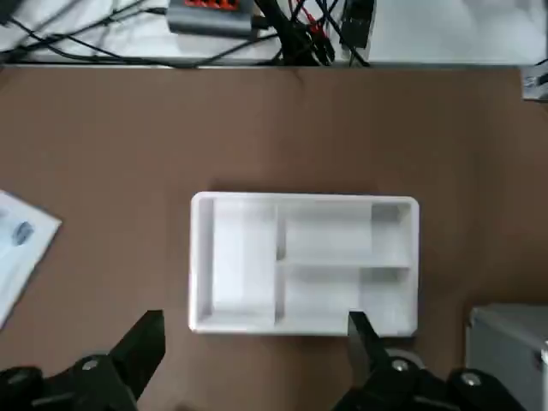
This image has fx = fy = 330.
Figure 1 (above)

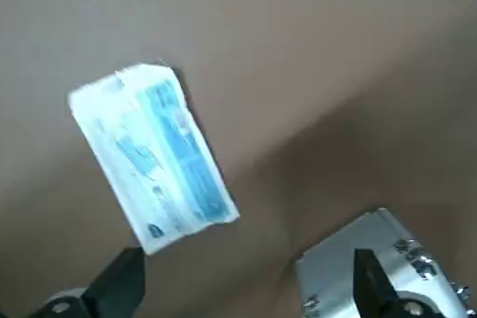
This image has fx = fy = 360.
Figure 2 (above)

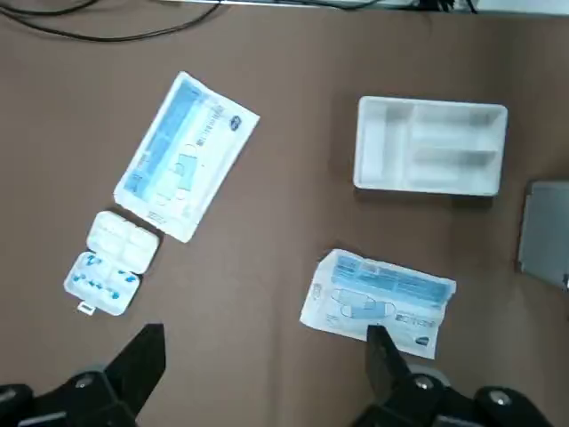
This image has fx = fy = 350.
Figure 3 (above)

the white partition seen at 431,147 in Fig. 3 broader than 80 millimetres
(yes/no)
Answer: yes
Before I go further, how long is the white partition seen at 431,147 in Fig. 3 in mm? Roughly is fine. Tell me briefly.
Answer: Roughly 240 millimetres.
